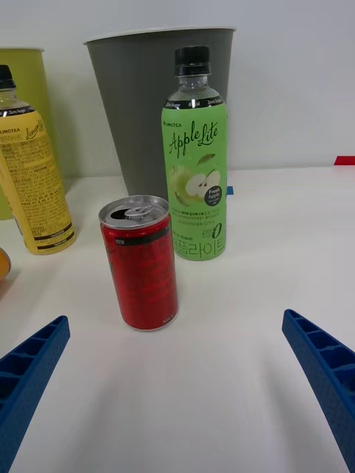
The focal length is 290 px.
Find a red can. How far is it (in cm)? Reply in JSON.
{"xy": [138, 242], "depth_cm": 19.7}
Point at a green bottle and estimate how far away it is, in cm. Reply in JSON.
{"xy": [194, 127], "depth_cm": 25.2}
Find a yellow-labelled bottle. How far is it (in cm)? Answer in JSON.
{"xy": [29, 176], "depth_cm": 31.2}
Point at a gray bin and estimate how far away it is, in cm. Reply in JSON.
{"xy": [133, 81], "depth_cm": 34.8}
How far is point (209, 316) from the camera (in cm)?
25.8
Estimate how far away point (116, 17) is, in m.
0.469
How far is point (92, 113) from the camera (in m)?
0.550
